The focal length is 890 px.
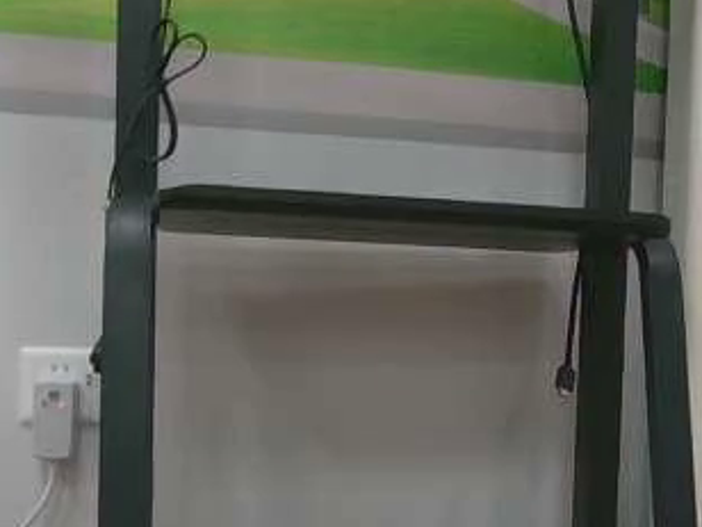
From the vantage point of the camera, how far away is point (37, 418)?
3.238ft

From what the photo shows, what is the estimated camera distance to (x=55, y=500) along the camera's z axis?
3.326ft

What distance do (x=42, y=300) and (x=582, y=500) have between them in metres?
0.655

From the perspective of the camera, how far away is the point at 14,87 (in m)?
1.025

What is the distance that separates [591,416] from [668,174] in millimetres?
316

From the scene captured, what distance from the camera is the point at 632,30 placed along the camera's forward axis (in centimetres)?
101.8

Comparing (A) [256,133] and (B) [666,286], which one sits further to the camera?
(A) [256,133]

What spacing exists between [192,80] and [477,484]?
0.587 meters

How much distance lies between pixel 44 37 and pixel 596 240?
0.633m

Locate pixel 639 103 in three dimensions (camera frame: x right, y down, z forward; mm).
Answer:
(369, -204, 1138)

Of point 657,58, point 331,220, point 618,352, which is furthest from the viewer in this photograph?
point 657,58

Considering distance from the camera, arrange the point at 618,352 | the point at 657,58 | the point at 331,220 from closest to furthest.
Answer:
the point at 331,220
the point at 618,352
the point at 657,58

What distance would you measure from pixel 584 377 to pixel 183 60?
22.92 inches

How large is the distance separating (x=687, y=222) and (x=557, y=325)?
0.206 metres

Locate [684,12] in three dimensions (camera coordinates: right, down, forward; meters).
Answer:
(0.399, -0.299, 1.064)

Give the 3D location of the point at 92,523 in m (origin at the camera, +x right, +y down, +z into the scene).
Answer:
(-0.293, 0.297, 1.018)

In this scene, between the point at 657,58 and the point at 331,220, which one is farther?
the point at 657,58

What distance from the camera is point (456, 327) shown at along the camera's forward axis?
3.582 feet

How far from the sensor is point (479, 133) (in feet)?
3.620

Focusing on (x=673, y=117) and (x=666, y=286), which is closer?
(x=666, y=286)

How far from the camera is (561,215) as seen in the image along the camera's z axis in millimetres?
816

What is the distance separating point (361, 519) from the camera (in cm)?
106.8

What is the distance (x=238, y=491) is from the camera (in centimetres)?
104.5
